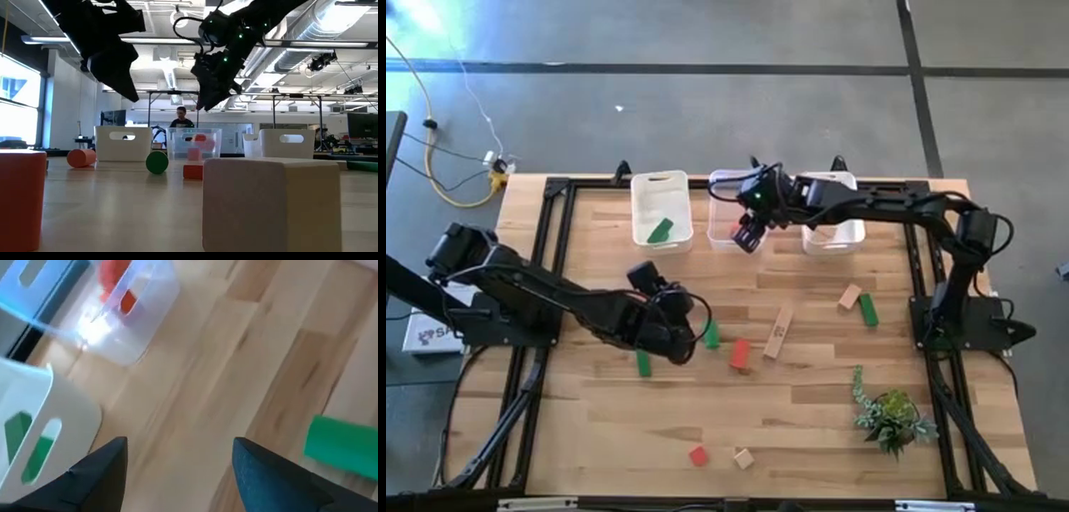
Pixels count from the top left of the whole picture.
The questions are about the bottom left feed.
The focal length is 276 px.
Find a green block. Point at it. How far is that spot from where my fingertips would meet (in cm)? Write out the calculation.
Where the fingertips would meet: pixel (185, 451), depth ≈ 11.0 cm
Green block: pixel (366, 447), depth ≈ 16.1 cm
Ahead = object depth - fingertip depth = 16.1 - 11.0 = 5.1 cm
Right of the fingertips ≈ 11.2 cm
Down from the fingertips ≈ 0.7 cm
Distance = sqrt(ahead^2 + right^2 + down^2) = sqrt(5.1^2 + 11.2^2 + 0.7^2) = 12.3 cm
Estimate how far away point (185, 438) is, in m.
0.240
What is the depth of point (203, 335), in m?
0.273
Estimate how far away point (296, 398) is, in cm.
21.2
